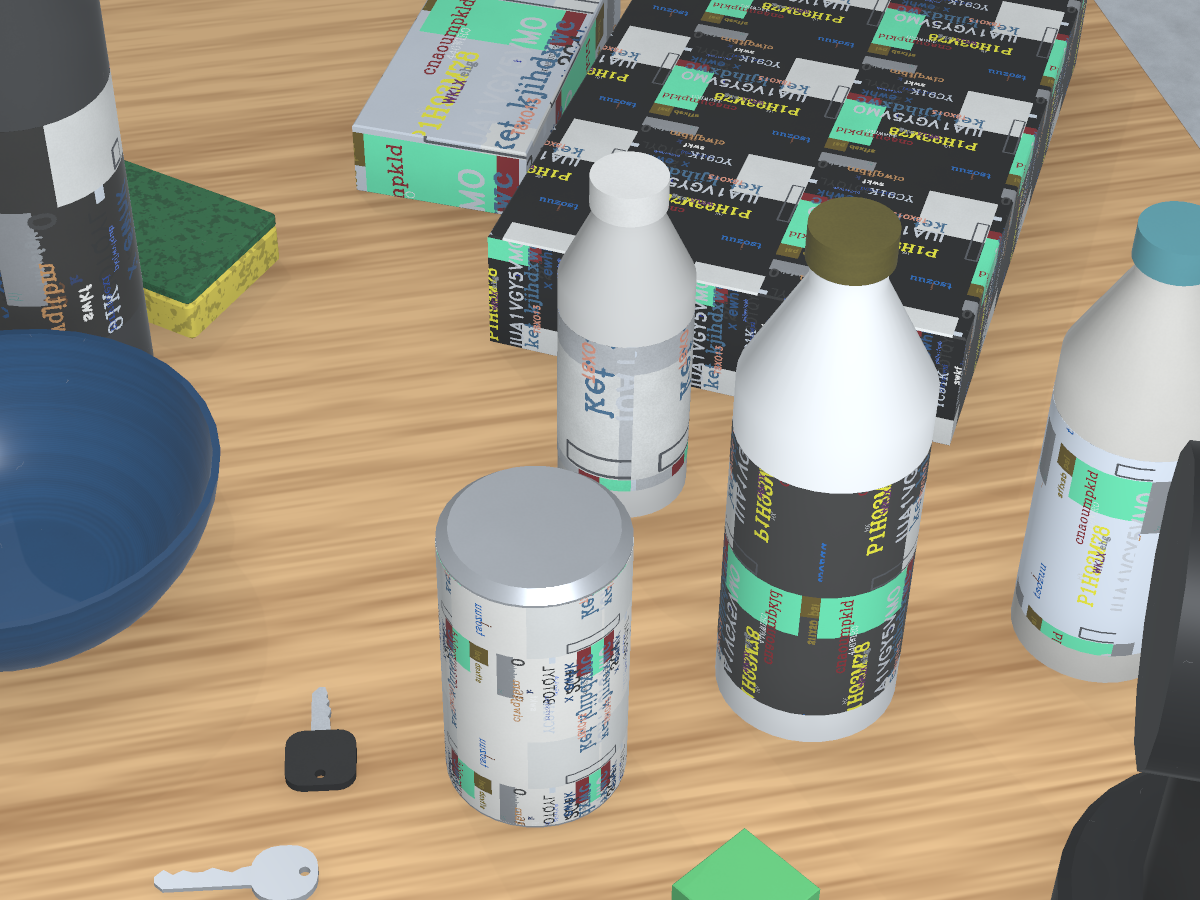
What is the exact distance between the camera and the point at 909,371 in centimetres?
76.4

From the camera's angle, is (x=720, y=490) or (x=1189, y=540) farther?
(x=720, y=490)

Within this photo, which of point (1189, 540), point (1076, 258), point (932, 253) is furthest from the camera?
point (1076, 258)

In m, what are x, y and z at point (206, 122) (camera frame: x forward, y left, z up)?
(1.150, 0.194, 0.162)

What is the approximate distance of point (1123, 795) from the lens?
0.801m

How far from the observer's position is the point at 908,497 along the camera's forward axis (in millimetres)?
792

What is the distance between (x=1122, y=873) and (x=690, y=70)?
461mm

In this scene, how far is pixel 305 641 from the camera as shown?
0.896 meters

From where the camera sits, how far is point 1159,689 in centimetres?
66.4

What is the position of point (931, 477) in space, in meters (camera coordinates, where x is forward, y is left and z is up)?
(0.968, -0.138, -0.011)

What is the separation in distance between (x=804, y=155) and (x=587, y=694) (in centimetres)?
34.1

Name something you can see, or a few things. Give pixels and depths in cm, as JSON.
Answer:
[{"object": "key", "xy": [262, 876], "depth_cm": 81.0}]

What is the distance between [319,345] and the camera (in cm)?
102.5

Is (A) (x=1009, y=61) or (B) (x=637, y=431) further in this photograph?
(A) (x=1009, y=61)

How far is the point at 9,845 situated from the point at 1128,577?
412 mm

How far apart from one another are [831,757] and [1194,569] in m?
0.244

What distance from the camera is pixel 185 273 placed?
1.019 m

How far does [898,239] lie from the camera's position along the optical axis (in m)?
0.739
